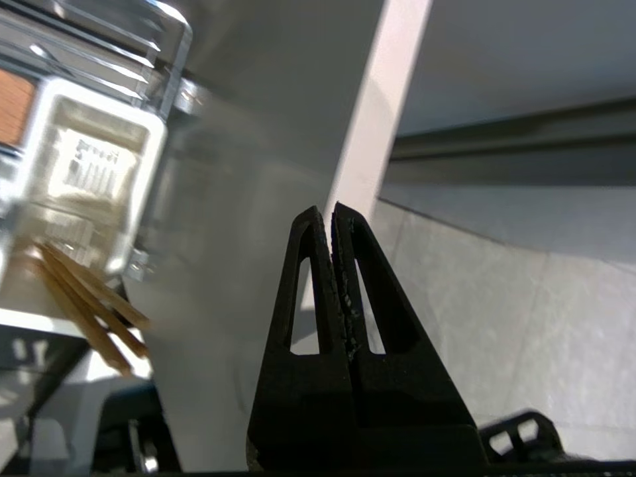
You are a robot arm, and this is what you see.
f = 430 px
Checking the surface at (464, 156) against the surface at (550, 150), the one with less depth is the surface at (550, 150).
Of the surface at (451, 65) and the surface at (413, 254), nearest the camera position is the surface at (451, 65).
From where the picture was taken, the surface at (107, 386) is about 614mm away.
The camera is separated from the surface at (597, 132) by 512mm.
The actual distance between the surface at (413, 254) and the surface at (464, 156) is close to 558mm.
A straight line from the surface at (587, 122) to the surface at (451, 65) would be 177mm long.
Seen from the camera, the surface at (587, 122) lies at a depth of 528mm.
